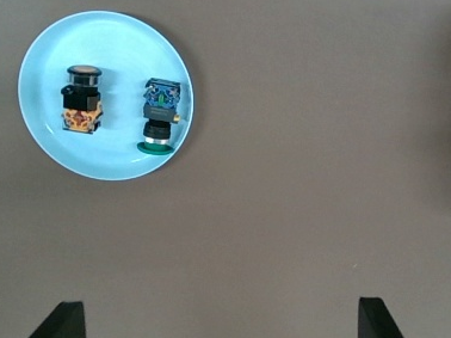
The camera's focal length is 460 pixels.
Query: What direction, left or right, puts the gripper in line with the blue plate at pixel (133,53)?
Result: left
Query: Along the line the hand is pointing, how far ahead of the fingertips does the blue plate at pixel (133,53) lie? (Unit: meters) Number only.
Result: 0.344
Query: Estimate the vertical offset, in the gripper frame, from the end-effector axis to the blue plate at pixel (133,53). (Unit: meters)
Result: up 0.121
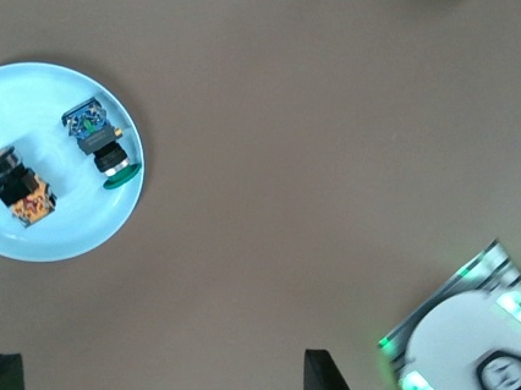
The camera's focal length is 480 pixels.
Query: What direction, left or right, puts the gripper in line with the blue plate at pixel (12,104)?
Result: left
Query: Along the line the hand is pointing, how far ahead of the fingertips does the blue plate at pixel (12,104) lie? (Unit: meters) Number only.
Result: 0.262
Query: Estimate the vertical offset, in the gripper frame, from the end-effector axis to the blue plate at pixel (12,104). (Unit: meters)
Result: up 0.109
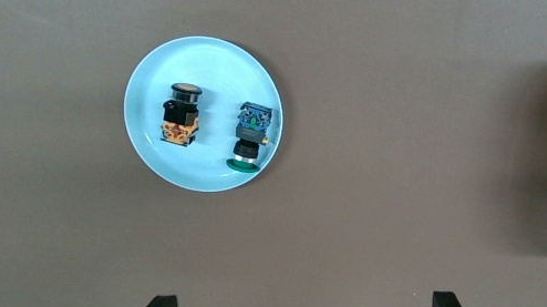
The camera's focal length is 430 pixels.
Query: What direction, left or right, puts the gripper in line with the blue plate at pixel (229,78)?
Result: left
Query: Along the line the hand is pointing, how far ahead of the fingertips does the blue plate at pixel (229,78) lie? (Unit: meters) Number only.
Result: 0.354
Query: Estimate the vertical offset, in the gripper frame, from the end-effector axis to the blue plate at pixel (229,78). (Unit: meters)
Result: up 0.106
